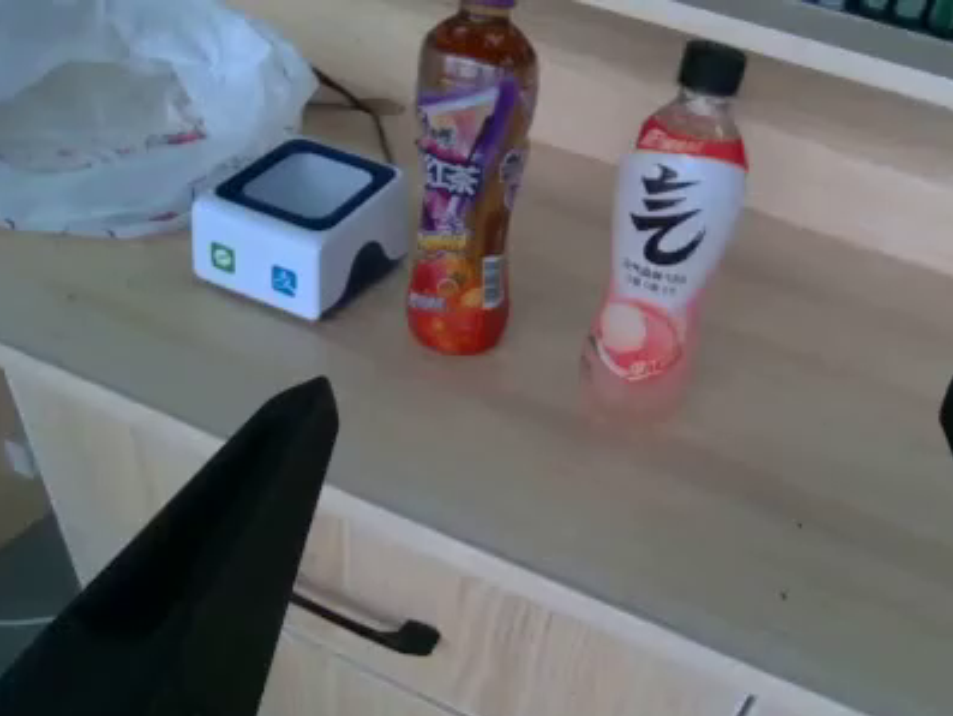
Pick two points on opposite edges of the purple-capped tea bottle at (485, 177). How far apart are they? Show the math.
Physical size ~ 5.4 cm
Edges: (424, 175), (522, 179)
Apparent size = sqrt((522 - 424)**2 + (179 - 175)**2) = 98 px
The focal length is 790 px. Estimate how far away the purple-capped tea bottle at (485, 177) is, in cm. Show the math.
Depth = focal length * physical size / apparent size = 790 * 5.4 / 98 = 43.5 cm
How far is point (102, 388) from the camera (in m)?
0.436
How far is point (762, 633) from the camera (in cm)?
39.0
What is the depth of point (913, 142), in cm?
64.6
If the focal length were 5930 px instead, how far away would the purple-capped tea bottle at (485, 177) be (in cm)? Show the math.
Depth = focal length * physical size / apparent size = 5930 * 5.4 / 98 = 326.8 cm
